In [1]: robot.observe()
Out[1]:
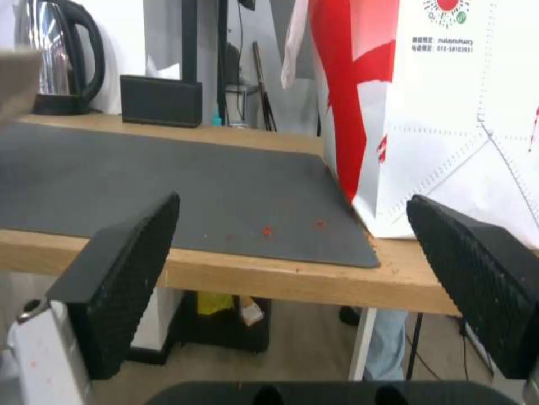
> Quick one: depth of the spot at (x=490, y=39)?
~254 millimetres
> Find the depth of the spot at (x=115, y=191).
~339 millimetres
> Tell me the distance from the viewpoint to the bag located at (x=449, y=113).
~267 millimetres
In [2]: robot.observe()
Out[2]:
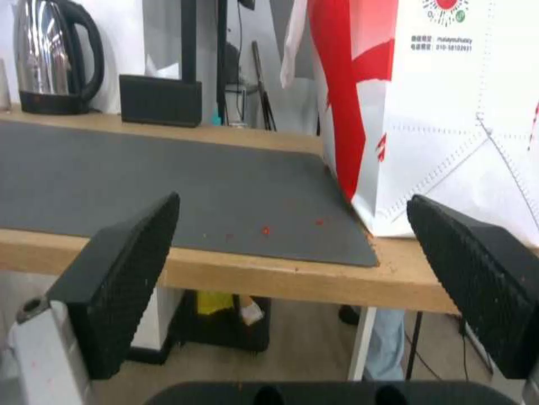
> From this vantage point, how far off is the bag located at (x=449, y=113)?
~267 millimetres
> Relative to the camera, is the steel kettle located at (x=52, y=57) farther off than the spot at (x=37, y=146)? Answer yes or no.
yes
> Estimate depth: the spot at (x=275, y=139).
~749 millimetres
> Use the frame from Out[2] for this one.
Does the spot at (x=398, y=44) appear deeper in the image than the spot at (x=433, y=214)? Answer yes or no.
yes
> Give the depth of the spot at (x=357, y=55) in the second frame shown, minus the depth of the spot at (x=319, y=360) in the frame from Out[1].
-953 millimetres
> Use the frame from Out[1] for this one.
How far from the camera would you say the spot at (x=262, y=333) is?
~1263 millimetres
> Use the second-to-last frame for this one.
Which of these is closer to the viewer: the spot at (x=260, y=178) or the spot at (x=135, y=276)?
the spot at (x=135, y=276)
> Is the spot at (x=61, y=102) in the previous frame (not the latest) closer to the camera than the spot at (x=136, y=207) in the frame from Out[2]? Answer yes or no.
no
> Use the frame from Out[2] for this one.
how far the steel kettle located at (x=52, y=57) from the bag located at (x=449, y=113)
~893 millimetres
